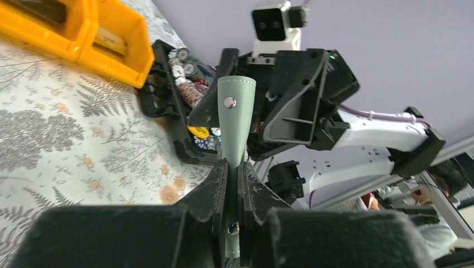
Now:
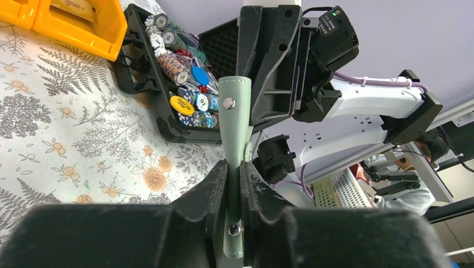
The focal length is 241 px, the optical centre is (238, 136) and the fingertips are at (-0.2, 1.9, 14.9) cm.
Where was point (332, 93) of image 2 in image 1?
[342, 124]
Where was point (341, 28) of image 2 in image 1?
[339, 68]
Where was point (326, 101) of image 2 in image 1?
[335, 131]
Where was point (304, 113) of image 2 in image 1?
[315, 142]
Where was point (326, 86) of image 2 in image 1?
[334, 118]
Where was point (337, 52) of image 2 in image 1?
[338, 88]
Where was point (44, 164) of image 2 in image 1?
[75, 176]
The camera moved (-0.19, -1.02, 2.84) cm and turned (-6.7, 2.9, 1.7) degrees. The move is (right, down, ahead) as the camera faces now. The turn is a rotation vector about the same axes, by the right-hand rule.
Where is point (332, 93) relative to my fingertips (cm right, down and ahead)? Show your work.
In image 1: (342, 124)
Lens distortion: small
With the camera's turn undone = (342, 124) rotated by (6.7, -2.9, -1.7) degrees = (328, 93)
Shift in x = 328 − 332 = -4 px, too small to triangulate
Depth by eye ≈ 35.5 cm
Right of the camera ≈ 14.0 cm
Down from the camera ≈ -6.4 cm
Offset = (right, down, depth) − fingertips = (14.0, -6.4, 35.5) − (-0.2, 1.9, 14.9) = (14.2, -8.3, 20.6) cm
Between the fingers? no
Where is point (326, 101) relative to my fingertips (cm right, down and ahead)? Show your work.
In image 1: (335, 131)
Lens distortion: small
With the camera's turn undone = (335, 131) rotated by (6.7, -2.9, -1.7) degrees = (321, 100)
Shift in x = 321 − 326 = -5 px, too small to triangulate
Depth by eye ≈ 35.2 cm
Right of the camera = (x − centre x) × depth / focal length = (326 − 238) × 35.2 / 241 = 12.9 cm
Down from the camera = (y − centre y) × depth / focal length = (101 − 136) × 35.2 / 241 = -5.1 cm
Offset = (right, down, depth) − fingertips = (12.9, -5.1, 35.2) − (-0.2, 1.9, 14.9) = (13.1, -7.0, 20.3) cm
Between the fingers? no
